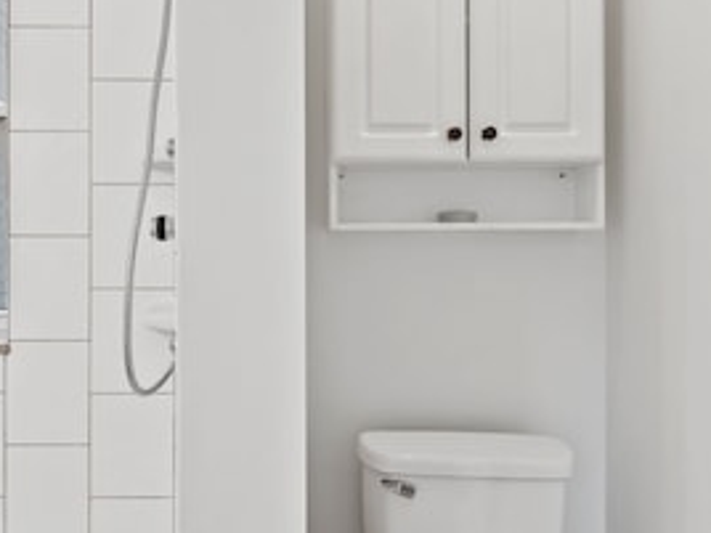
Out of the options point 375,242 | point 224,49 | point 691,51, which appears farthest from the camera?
point 375,242

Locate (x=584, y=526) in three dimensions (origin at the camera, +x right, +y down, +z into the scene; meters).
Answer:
(0.55, 0.63, 2.33)

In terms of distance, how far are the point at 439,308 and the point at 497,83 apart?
55 cm

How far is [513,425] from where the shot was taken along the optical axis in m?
2.30

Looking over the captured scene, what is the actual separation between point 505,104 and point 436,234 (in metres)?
0.36

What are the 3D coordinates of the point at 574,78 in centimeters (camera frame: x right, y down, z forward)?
(47, -41, 209)

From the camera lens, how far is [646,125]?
6.78 ft

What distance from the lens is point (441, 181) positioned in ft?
7.45

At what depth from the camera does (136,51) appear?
2.11 meters

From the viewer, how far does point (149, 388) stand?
2111 millimetres

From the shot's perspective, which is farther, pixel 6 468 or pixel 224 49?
pixel 6 468

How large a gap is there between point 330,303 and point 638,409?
0.73 metres

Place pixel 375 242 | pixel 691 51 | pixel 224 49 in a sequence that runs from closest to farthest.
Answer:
pixel 224 49, pixel 691 51, pixel 375 242

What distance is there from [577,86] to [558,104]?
0.18 ft

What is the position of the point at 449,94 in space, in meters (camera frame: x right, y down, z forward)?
(0.20, -0.38, 2.07)

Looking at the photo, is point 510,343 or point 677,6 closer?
point 677,6

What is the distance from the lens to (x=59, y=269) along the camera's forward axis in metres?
2.12

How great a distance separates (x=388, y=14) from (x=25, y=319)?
1.07 m

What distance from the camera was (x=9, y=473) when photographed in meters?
2.13

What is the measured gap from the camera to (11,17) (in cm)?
209

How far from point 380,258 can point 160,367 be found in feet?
1.91

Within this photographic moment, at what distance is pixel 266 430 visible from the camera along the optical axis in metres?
1.34
